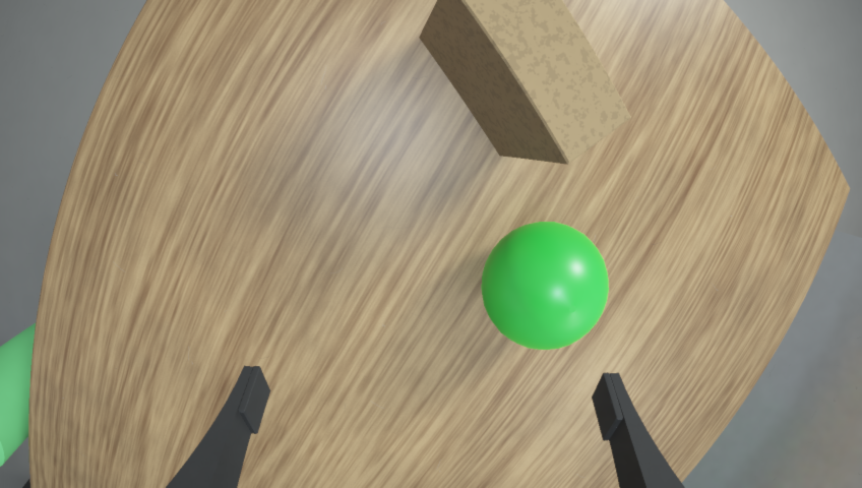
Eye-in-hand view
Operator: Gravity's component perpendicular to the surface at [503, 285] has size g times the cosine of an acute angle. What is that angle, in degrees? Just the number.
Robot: 63
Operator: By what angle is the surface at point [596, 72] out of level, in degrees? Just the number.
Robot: 0
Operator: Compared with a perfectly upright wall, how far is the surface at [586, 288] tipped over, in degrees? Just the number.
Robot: 69
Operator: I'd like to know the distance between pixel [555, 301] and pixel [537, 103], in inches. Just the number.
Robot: 3.5
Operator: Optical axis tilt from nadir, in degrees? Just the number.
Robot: 16
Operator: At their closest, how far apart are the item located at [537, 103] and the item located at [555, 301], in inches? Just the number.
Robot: 1.3
